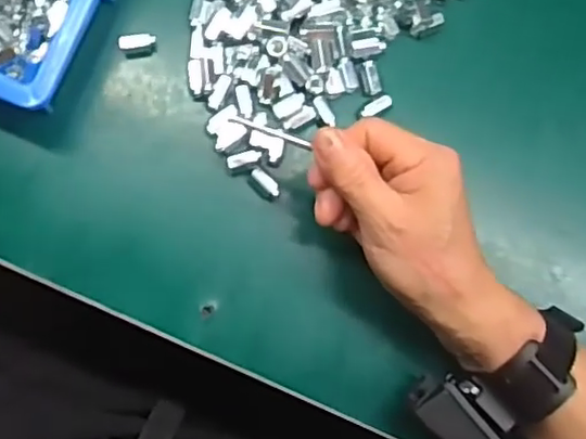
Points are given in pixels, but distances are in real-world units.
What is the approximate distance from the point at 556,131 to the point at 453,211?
0.480 ft

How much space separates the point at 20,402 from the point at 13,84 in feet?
0.983

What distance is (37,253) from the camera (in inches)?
16.33

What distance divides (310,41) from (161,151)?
0.117 meters

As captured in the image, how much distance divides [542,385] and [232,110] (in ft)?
0.785

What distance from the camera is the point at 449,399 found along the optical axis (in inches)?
15.17

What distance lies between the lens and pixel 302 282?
1.402 ft

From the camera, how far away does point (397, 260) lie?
36.4cm

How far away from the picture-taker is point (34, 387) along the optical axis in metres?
0.571

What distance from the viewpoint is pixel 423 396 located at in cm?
39.2

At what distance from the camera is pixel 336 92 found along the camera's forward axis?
0.434 metres

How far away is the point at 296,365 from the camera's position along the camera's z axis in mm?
422

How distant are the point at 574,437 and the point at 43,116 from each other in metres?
0.359

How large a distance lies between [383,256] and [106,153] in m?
0.185

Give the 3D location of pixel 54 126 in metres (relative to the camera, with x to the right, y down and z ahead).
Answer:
(-0.148, -0.059, 0.422)

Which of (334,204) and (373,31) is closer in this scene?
(334,204)

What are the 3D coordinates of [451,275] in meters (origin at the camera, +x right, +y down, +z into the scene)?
(0.085, 0.030, 0.368)

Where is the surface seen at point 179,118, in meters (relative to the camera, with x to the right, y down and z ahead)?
(-0.072, -0.064, 0.429)

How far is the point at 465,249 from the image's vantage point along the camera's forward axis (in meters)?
0.375

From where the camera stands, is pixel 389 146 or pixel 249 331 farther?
pixel 249 331
